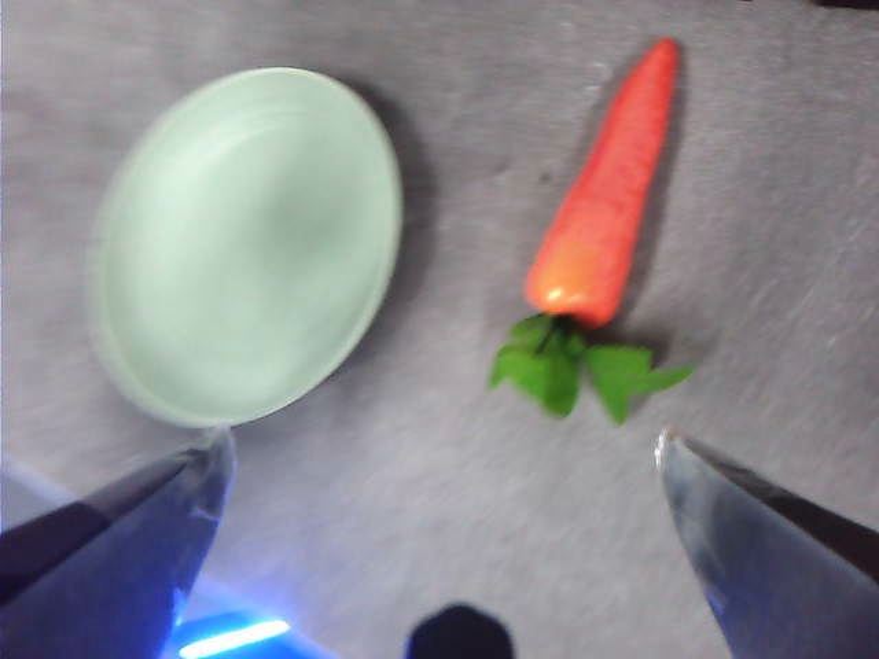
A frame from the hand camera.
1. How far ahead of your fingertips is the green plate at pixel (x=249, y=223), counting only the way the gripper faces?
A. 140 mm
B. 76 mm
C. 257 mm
C. 257 mm
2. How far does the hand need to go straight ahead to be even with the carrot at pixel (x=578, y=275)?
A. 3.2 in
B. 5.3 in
B. 5.3 in
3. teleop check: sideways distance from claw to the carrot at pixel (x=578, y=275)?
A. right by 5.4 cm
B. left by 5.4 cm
A. right by 5.4 cm
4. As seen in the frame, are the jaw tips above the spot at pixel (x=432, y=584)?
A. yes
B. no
A. yes
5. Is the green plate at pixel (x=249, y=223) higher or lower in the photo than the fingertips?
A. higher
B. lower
A. higher
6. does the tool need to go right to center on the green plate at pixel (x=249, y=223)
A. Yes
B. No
B. No
